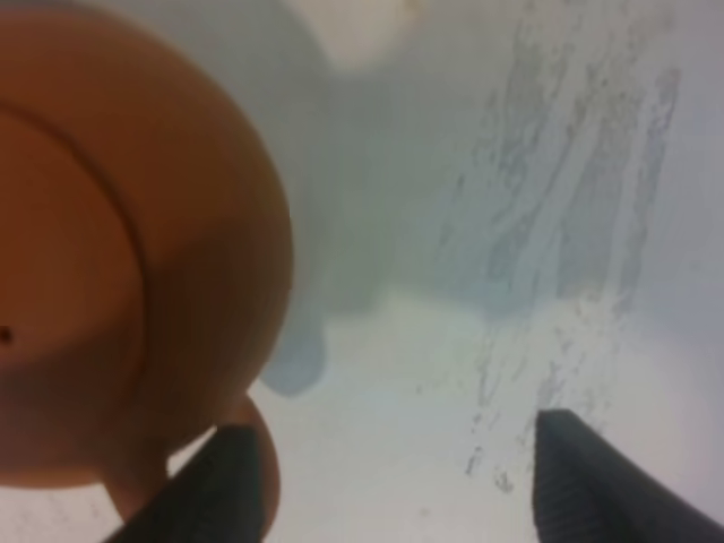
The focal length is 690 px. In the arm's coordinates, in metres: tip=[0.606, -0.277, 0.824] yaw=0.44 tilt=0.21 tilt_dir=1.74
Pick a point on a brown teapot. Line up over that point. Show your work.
Brown teapot: pixel (147, 238)
Where the gripper would land: (352, 341)
Error right in the image ≈ -0.037 m
Error up in the image ≈ 0.037 m
Image right, in the arm's axes = (cos(yaw), sin(yaw)) = (cos(0.44), sin(0.44)) = (0.905, 0.426)
Image up, in the arm's axes = (-sin(yaw), cos(yaw)) = (-0.426, 0.905)
Move = error right × image right + error up × image up = -0.037 × (0.905, 0.426) + 0.037 × (-0.426, 0.905) = (-0.049, 0.018) m
Target = tip + move = (0.606, -0.277) + (-0.049, 0.018) = (0.557, -0.259) m
Length of the move = √((-0.049)² + 0.018²) = 0.052 m
Already lined up (within 0.02 m)? 0.052 ≥ 0.02, so no
